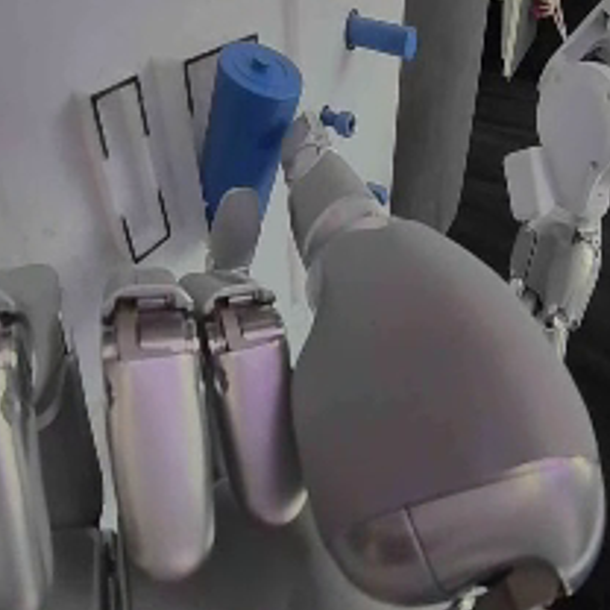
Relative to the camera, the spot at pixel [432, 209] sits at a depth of 0.582 m.
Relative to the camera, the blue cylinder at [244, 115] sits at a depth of 0.133 m.
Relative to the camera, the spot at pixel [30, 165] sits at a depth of 0.108 m.
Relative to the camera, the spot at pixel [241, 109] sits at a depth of 0.131 m.
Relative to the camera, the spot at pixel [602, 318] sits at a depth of 1.035 m.
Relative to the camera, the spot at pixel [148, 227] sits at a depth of 0.156 m.
